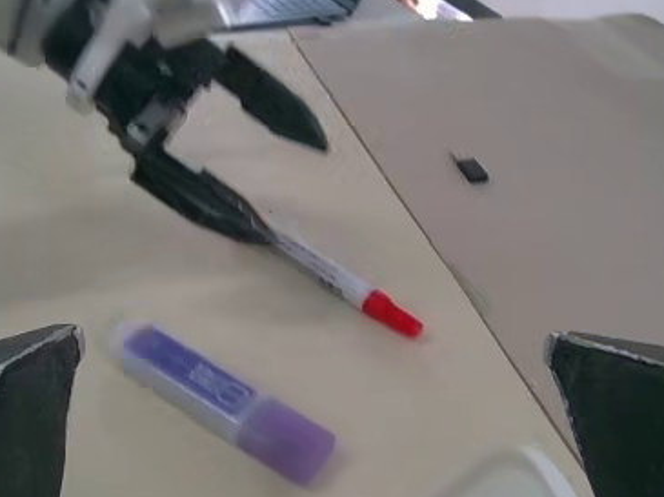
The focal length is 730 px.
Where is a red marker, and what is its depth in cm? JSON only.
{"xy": [324, 270], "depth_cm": 38.9}
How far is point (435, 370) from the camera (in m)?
0.353
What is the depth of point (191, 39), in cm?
33.1
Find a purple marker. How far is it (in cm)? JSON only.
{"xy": [279, 436], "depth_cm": 29.8}
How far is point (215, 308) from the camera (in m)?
0.370
